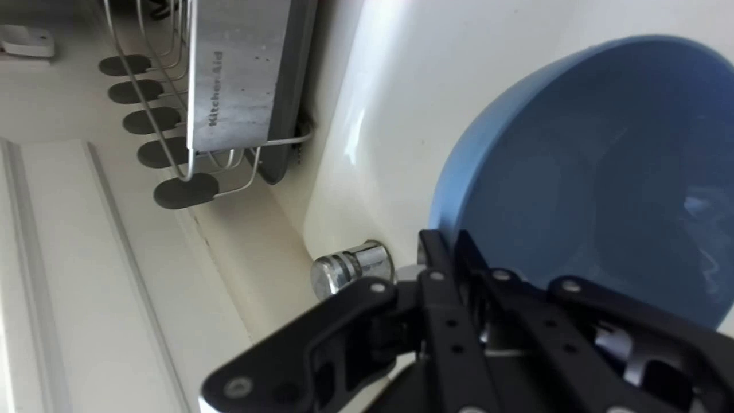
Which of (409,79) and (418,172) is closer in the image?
(409,79)

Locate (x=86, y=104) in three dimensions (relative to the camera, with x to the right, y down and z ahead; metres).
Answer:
(-0.392, -0.145, 0.584)

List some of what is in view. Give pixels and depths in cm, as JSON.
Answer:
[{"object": "bowl", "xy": [585, 184], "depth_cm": 23.7}]

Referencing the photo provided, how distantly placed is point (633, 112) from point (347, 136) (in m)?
0.22

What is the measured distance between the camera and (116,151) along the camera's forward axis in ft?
1.75

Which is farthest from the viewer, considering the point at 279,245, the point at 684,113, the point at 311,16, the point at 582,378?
the point at 279,245

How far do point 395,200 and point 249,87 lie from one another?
0.14 m

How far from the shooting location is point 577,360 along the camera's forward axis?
0.275 ft

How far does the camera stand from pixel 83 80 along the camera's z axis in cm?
61.9

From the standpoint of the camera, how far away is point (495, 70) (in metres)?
0.37

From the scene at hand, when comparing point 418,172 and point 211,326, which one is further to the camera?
point 211,326

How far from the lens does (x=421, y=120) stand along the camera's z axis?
0.36 metres

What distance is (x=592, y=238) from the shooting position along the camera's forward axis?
0.811 feet

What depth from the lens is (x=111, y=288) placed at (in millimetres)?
399

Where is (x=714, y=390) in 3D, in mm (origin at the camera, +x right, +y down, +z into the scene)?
(72, 38, 88)

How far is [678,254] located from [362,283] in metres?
0.20

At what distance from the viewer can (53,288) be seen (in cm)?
38.1
